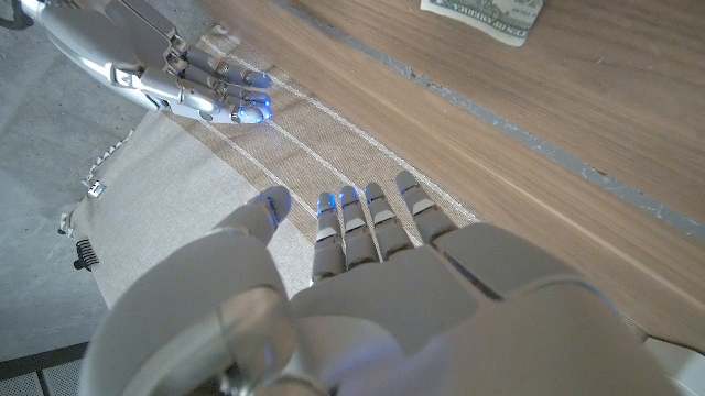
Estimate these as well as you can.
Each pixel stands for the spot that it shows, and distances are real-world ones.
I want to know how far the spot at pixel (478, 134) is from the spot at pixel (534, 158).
6.2 cm

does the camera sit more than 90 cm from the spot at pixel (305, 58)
Nope

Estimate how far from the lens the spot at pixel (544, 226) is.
Looks like 34.4 cm.

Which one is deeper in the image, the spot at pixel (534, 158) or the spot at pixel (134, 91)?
The more distant is the spot at pixel (534, 158).

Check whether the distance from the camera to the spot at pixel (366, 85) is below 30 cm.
Nope

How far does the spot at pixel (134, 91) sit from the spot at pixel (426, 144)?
Best guess: 37.3 cm.

